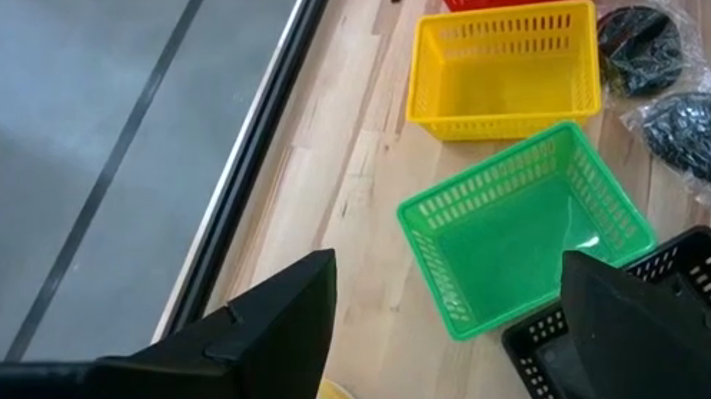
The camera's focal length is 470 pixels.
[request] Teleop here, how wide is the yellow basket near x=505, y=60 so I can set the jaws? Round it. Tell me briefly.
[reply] Looks like 0.15 m.
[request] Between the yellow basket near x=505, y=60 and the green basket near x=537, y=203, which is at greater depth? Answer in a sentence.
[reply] The yellow basket is further away.
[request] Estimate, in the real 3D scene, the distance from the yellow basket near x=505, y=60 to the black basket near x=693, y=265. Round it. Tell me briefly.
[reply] ~0.24 m
